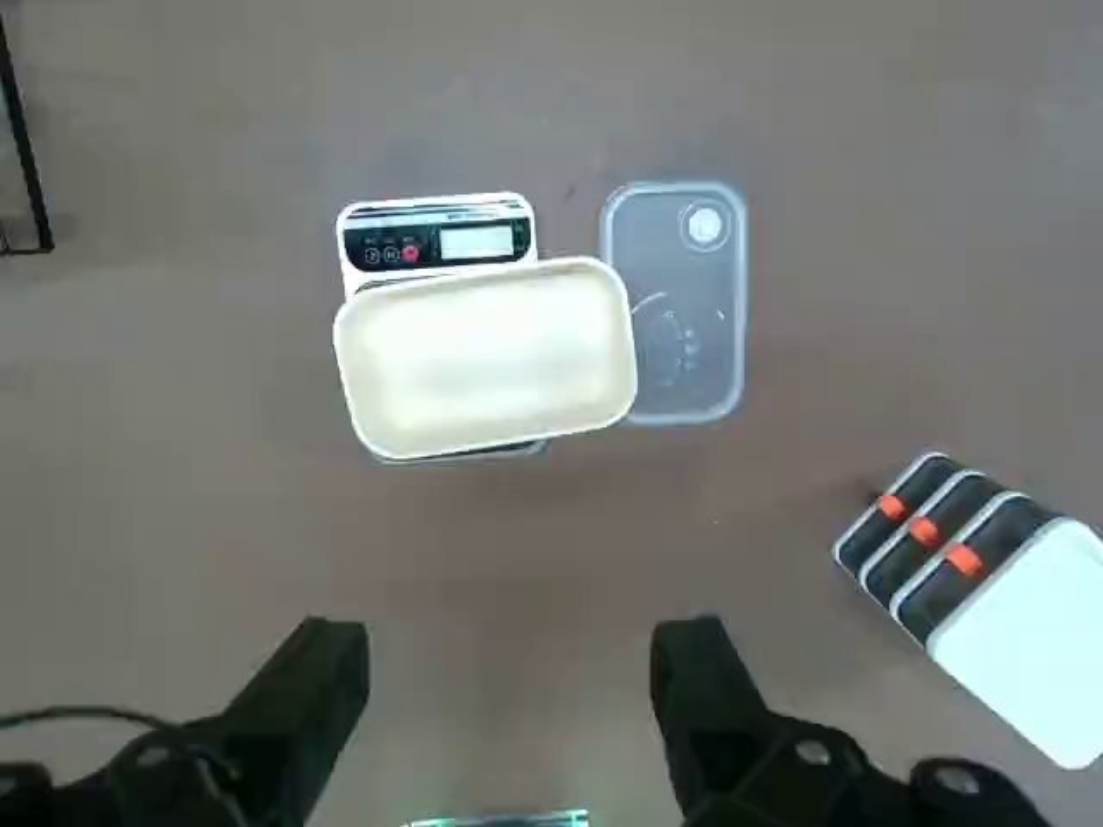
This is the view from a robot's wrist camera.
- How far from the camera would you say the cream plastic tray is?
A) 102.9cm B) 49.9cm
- B
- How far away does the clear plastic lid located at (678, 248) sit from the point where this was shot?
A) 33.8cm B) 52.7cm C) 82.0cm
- B
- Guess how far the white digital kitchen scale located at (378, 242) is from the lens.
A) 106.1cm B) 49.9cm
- B
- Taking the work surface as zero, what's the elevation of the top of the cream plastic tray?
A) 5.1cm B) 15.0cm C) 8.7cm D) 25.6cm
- C
